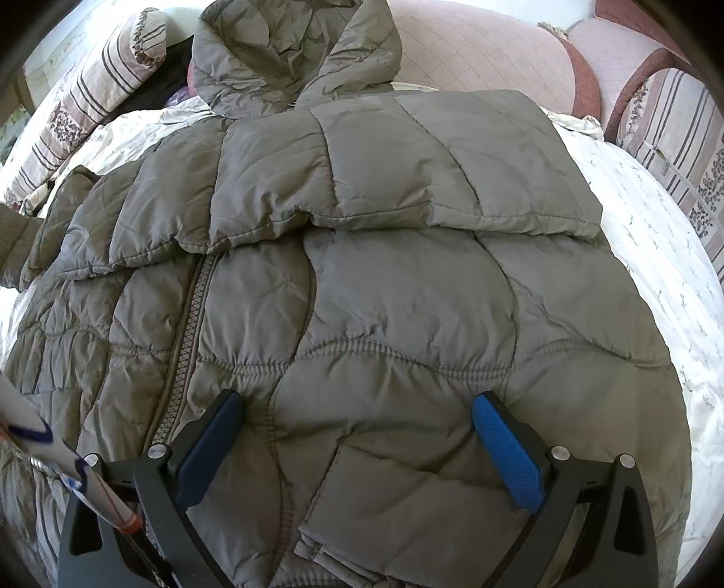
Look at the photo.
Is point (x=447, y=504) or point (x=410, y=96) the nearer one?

Point (x=447, y=504).

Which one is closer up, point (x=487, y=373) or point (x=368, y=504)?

Point (x=368, y=504).

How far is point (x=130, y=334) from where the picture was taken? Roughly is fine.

108 mm.

